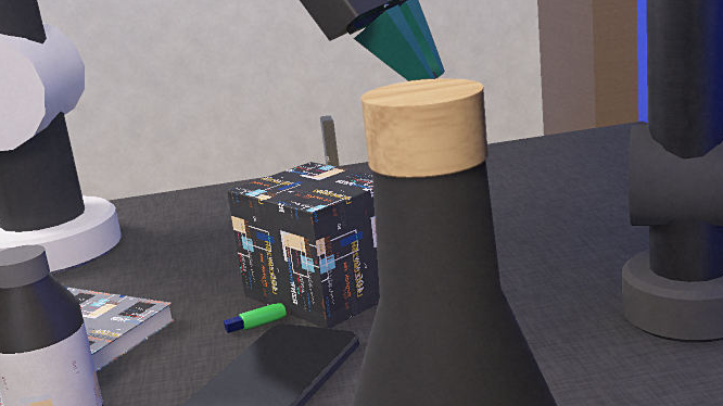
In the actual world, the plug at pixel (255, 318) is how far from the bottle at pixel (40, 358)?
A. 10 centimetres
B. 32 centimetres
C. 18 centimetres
C
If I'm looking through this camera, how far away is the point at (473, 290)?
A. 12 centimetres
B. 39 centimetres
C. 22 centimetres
C
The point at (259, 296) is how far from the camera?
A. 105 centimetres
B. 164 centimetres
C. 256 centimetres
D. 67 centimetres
D
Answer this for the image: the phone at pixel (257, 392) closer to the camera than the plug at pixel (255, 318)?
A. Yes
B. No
A
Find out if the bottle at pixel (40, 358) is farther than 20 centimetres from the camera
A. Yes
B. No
A
